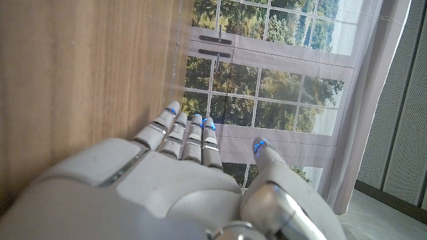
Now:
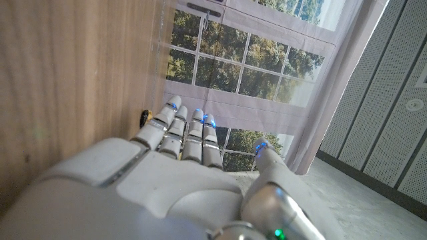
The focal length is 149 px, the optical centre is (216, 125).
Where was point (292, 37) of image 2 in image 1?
[305, 66]
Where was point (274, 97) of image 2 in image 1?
[294, 127]
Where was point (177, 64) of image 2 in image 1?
[191, 104]
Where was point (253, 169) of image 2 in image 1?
hidden
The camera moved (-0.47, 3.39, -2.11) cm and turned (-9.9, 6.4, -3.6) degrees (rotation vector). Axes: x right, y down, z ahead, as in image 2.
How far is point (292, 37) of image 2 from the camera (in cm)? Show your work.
Same point in image 1: (305, 66)
Lens distortion: small, but non-square pixels can throw off triangulation
Depth ≈ 61.8 cm
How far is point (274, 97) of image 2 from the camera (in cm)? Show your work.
Same point in image 1: (294, 127)
Lens distortion: small
Corrected for the turn = (294, 127) rotated by (9.9, -6.4, 3.6) degrees = (275, 106)
Shift in y = 106 - 97 = 9 px, too small to triangulate
Depth ≈ 68.8 cm
